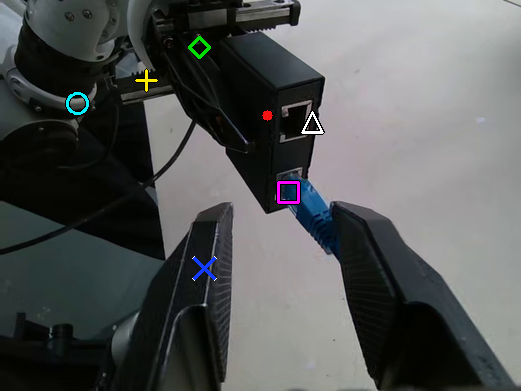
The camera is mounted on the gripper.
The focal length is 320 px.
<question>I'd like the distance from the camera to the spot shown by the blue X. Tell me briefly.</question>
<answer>About 6.5 cm.</answer>
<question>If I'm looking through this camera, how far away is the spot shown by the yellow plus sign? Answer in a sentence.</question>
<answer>It's roughly 15.6 cm from the lens.</answer>
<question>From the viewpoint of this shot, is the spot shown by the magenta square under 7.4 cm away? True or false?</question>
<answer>False.</answer>
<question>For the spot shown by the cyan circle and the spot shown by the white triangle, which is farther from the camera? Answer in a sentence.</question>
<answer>The spot shown by the cyan circle sits farther back.</answer>
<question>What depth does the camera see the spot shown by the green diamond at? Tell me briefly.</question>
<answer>Around 13.5 cm.</answer>
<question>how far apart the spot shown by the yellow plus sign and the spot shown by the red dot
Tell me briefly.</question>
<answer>8.2 cm or so.</answer>
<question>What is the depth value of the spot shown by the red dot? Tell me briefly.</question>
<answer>Looks like 10.6 cm.</answer>
